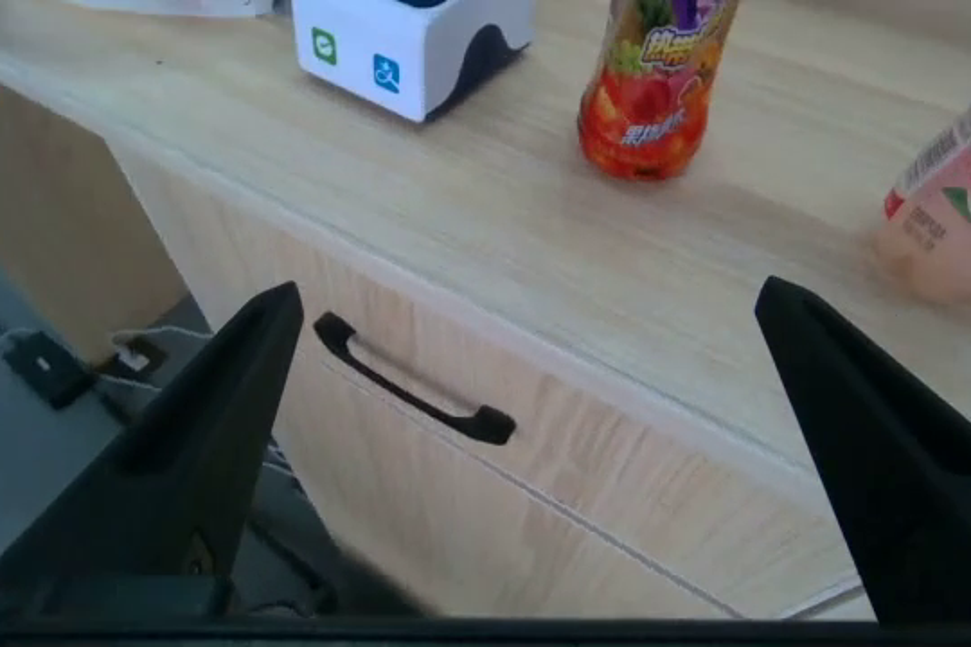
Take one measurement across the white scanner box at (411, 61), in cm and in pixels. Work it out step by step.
True size ≈ 12.4 cm
Endpoints: (299, 61), (509, 61)
Size in the image = 509 - 299 = 210 px
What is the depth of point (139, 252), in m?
1.302
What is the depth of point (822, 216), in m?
0.305
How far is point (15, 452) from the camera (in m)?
1.296
